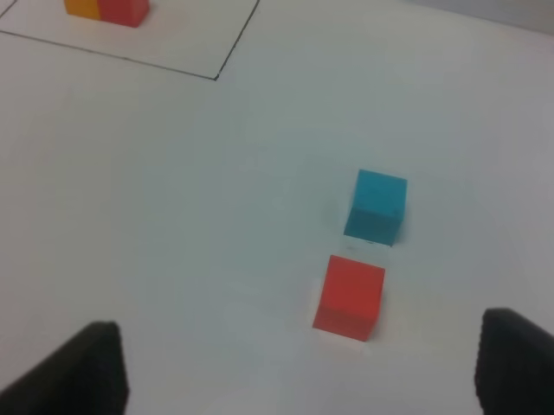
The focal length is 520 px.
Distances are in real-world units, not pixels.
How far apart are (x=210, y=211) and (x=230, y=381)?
14.7 centimetres

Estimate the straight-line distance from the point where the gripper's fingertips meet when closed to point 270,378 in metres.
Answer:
0.247

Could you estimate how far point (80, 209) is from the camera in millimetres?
431

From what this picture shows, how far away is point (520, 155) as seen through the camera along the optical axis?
507 millimetres

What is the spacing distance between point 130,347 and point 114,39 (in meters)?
0.368

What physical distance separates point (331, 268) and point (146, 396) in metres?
0.148

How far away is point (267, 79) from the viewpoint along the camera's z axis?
1.823ft

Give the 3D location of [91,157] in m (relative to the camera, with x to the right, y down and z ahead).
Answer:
(-0.164, -0.047, 0.468)

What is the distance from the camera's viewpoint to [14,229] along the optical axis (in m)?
0.415

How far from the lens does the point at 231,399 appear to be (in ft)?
1.123

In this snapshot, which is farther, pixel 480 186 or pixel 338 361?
pixel 480 186

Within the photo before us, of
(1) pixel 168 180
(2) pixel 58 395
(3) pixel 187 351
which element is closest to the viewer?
(2) pixel 58 395

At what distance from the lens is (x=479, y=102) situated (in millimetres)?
554

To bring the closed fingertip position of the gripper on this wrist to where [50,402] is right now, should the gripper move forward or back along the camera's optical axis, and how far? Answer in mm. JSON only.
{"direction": "back", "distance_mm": 26}

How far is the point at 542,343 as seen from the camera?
9.8cm

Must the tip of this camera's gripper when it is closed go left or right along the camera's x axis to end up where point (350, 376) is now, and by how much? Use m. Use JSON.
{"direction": "right", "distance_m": 0.047}

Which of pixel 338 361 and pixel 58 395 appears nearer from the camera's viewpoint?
pixel 58 395

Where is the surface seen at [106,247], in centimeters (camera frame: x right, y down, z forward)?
(-13.2, 2.9, 40.9)

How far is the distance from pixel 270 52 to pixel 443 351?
371mm

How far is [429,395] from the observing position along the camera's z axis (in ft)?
1.159

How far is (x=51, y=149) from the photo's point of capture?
0.472m

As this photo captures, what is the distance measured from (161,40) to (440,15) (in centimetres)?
34.4

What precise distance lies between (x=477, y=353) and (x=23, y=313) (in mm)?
321

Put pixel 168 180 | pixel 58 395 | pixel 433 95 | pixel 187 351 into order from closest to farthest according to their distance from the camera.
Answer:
pixel 58 395 → pixel 187 351 → pixel 168 180 → pixel 433 95

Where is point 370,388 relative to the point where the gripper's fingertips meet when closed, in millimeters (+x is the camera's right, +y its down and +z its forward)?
(59, 89, 234)

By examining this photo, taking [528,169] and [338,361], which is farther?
[528,169]

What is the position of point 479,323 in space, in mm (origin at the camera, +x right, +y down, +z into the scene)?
(151, 84, 390)
